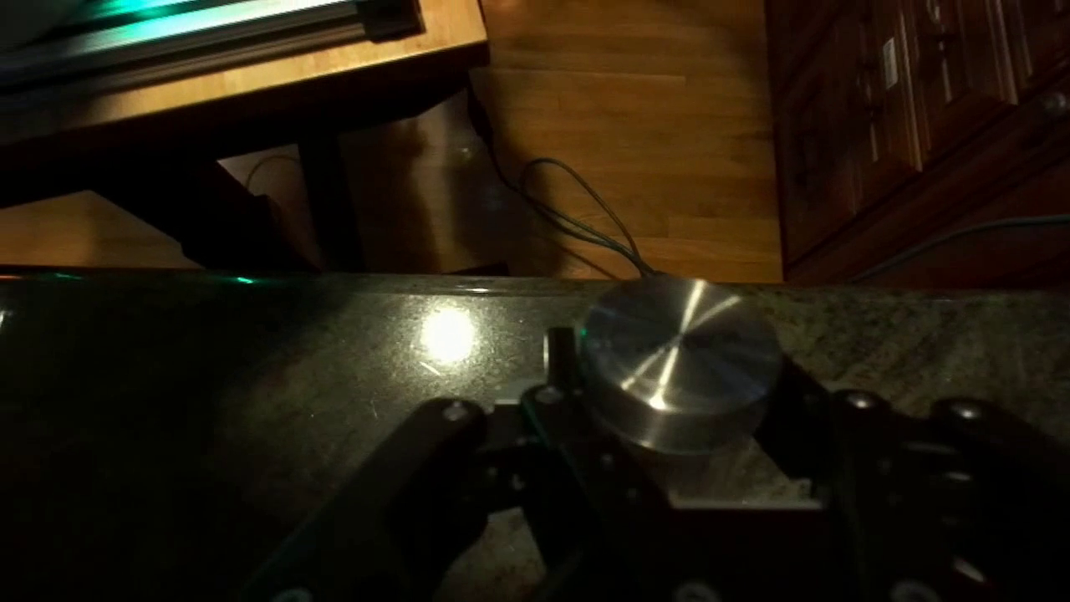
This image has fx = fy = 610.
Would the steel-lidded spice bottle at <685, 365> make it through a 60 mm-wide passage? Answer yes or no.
Yes.
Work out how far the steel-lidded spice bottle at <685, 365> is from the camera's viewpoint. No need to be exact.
It's roughly 0.13 m from the lens.
